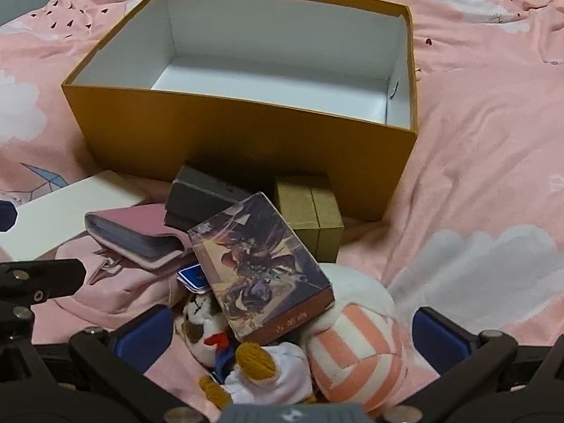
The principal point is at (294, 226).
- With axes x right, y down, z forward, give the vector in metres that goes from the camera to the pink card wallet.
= (-0.109, 0.010, 0.244)
